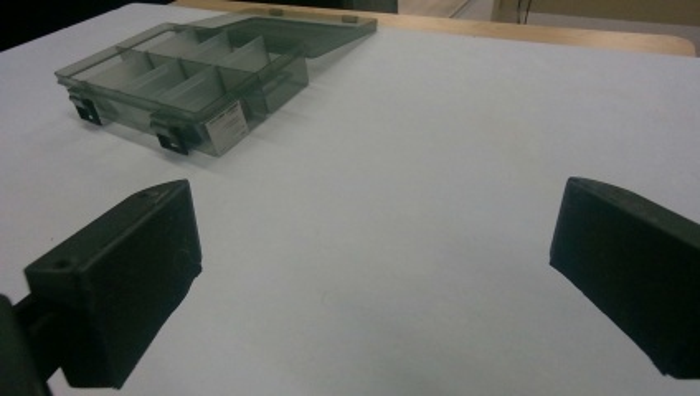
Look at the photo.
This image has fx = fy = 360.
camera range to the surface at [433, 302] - 0.17m
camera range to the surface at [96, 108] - 0.32m
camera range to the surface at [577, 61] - 0.32m
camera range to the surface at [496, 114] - 0.28m
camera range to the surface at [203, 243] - 0.22m
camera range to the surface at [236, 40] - 0.36m
